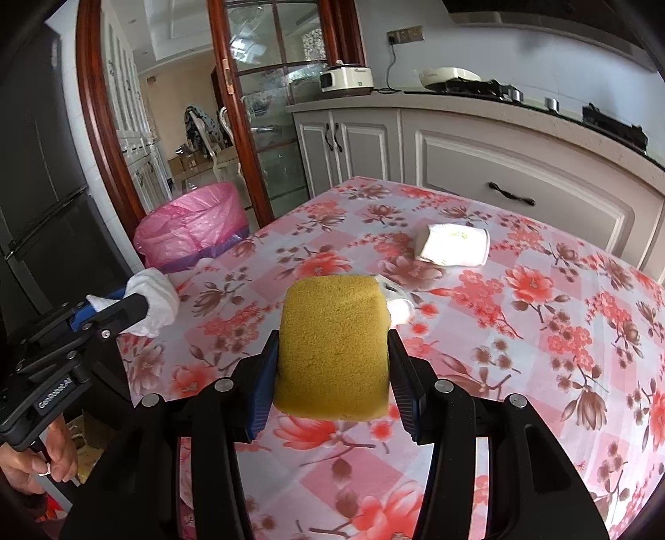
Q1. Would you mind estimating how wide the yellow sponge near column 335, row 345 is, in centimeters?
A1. Around 4.5 cm.

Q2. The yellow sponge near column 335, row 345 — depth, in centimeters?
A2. Around 10.1 cm.

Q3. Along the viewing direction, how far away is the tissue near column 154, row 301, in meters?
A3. Around 0.158 m.

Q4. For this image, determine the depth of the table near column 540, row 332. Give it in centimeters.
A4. Around 20.2 cm.

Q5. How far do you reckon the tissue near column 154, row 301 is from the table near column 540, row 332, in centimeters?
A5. Around 36.0 cm.

